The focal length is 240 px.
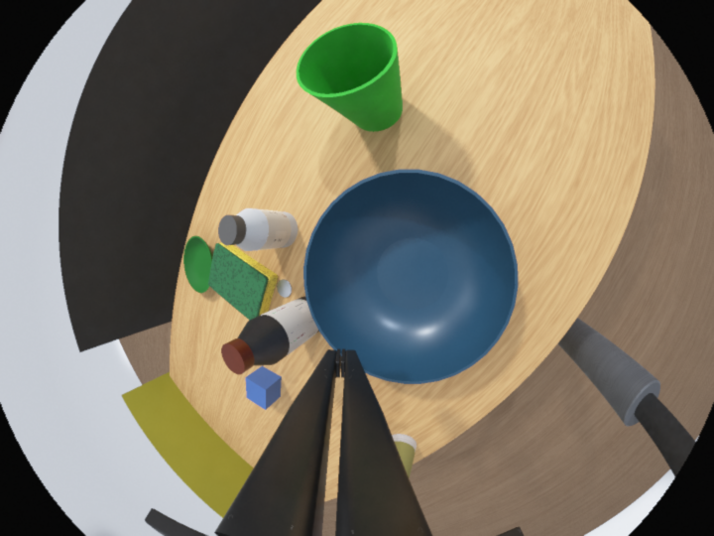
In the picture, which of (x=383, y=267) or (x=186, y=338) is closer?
(x=383, y=267)

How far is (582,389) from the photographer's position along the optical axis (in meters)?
0.691

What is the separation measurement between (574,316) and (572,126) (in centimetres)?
22.0

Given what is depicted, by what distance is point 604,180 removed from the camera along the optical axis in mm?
152

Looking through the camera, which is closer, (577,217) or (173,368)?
(577,217)

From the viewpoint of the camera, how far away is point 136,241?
43.0 centimetres

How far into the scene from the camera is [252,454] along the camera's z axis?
0.427m

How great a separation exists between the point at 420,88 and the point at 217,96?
494 millimetres

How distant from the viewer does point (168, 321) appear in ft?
2.244

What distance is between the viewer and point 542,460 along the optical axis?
77.3 centimetres

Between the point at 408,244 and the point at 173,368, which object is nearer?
the point at 408,244

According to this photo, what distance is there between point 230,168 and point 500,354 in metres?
0.454

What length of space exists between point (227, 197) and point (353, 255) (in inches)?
9.22

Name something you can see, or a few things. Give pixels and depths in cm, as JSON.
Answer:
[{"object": "bottle", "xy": [270, 336], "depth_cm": 19.8}, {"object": "cup", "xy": [352, 67], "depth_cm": 18.8}, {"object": "coin", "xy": [284, 288], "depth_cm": 30.3}, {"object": "block", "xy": [263, 387], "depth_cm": 29.8}, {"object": "sponge", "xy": [241, 281], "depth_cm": 29.7}, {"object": "bowl", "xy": [411, 275], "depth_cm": 24.4}]

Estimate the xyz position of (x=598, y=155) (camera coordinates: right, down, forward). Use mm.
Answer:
(281, -131, 149)

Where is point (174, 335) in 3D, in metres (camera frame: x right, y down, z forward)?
(-0.459, 0.170, 0.454)

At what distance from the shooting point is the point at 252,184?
0.995 ft

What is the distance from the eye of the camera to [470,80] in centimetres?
19.1
